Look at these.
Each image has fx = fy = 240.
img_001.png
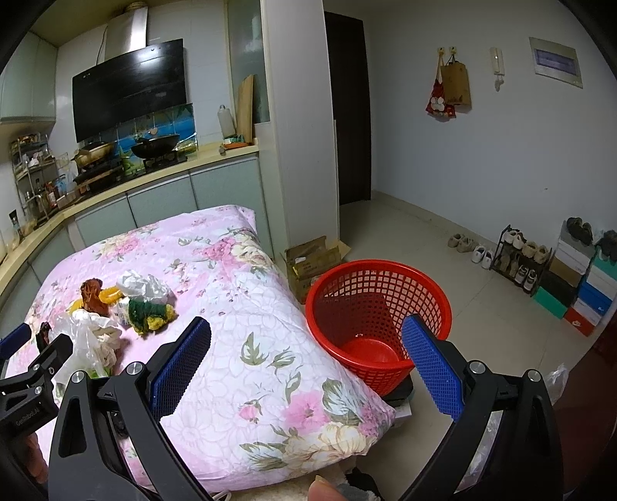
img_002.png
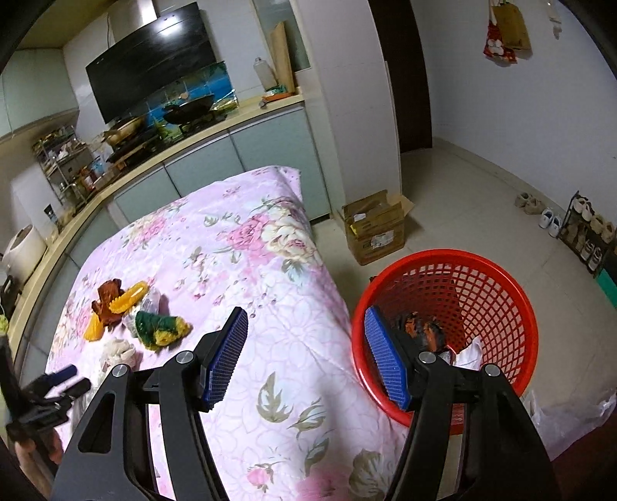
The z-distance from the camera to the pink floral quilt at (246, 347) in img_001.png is 24 centimeters.
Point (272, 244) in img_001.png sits 151 centimeters from the camera.
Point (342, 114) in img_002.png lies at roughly 82 centimeters from the camera.
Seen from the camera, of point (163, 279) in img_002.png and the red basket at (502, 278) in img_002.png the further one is point (163, 279) in img_002.png.
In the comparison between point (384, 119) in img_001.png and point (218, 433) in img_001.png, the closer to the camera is point (218, 433) in img_001.png.
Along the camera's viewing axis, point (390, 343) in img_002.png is 8 centimeters out.
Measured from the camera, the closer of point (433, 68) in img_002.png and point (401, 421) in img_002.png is point (401, 421) in img_002.png.
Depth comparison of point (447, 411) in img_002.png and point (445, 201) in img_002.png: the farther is point (445, 201) in img_002.png.
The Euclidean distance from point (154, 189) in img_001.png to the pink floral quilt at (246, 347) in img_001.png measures 112 centimeters.
